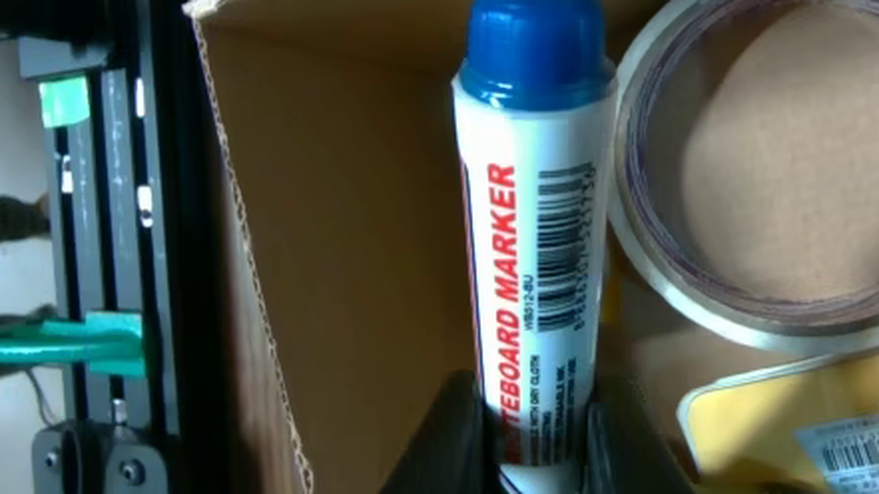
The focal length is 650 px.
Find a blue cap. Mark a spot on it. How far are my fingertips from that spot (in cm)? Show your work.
Where the fingertips would meet: pixel (528, 421), depth ≈ 9.5 cm
Blue cap: pixel (533, 68), depth ≈ 5.6 cm
Ahead = object depth - fingertip depth = 5.6 - 9.5 = -3.9 cm
Right of the fingertips ≈ 0.0 cm
Down from the fingertips ≈ -4.5 cm
Distance = √(ahead² + right² + down²) = √((-3.9)² + 0.0² + (-4.5)²) = 6.0 cm
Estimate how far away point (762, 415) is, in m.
0.153
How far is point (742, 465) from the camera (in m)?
0.154
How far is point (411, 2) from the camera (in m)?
0.119
